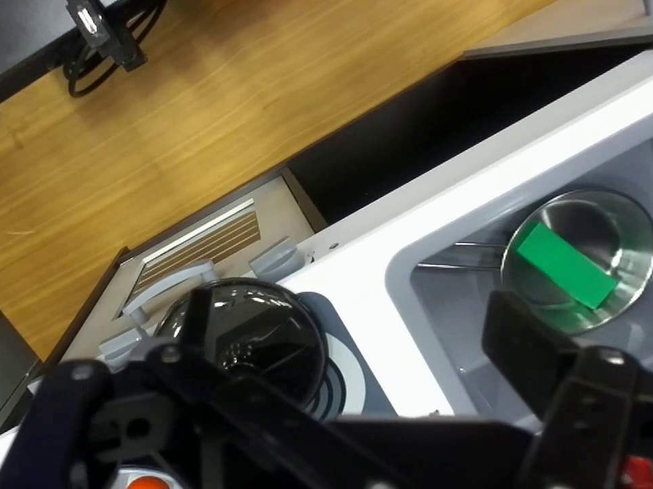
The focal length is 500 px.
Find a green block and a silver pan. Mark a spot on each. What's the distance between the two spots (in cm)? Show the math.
Green block: at (565, 265), depth: about 39.4 cm
Silver pan: at (590, 220), depth: about 39.7 cm
Offset across the image: about 4.2 cm
Depth offset = 39.7 - 39.4 = 0.3 cm
Straight-line distance = sqrt(offset across the image^2 + depth offset^2) = sqrt(4.2^2 + 0.3^2) = 4.2 cm
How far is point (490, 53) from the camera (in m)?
0.636
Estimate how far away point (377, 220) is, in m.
0.357
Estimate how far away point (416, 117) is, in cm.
73.6
